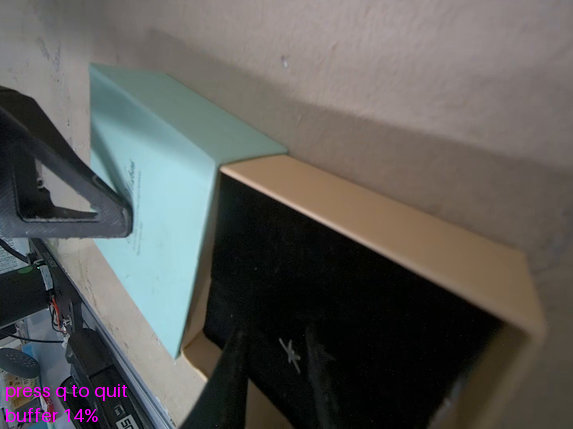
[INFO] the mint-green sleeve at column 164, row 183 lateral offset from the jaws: Left by 0.042 meters
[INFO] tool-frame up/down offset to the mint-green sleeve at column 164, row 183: Up by 0.046 meters
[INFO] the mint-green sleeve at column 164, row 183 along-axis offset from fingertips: 0.026 meters
